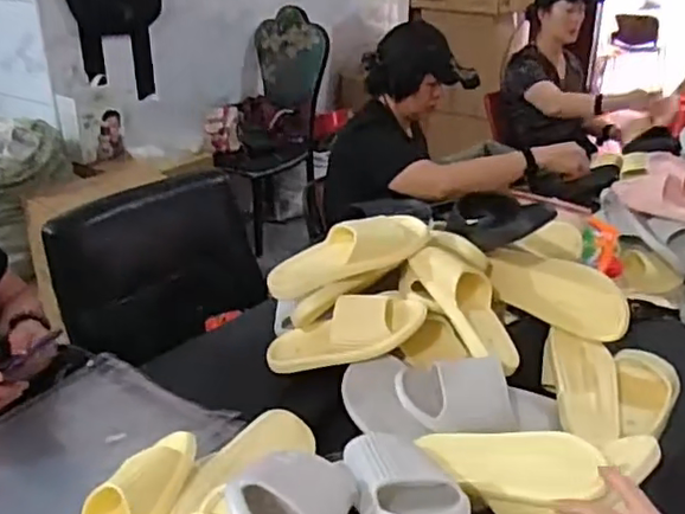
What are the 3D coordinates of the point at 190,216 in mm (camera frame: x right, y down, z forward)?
(-337, -90, 1553)

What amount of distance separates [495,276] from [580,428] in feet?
0.897

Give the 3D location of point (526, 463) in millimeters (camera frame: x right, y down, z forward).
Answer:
(205, 230, 782)

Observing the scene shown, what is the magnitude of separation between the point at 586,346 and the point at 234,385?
1.843 feet

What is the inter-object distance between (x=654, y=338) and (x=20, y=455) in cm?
109.6

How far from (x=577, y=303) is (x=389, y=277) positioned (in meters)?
0.290

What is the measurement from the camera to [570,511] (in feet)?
2.378

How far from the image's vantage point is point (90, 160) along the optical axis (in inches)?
103.92

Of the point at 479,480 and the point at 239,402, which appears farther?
the point at 239,402

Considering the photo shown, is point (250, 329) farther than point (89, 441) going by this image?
Yes

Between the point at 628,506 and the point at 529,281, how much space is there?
45.0 centimetres

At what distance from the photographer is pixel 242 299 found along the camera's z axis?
1.640 m

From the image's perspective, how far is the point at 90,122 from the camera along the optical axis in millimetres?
2599

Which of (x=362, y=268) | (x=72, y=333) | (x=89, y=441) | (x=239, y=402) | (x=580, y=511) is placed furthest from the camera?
(x=72, y=333)

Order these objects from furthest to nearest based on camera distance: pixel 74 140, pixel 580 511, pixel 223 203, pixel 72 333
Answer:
pixel 74 140 → pixel 223 203 → pixel 72 333 → pixel 580 511

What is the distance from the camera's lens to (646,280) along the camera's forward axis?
5.330 feet

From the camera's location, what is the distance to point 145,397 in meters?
1.039

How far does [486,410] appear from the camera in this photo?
0.902 meters

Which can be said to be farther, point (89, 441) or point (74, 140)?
point (74, 140)

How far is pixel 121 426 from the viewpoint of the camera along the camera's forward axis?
3.213 ft

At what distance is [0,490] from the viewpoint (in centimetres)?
79.6

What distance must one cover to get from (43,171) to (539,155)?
5.126ft

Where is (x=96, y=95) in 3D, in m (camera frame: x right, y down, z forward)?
(-0.928, -0.610, 2.648)
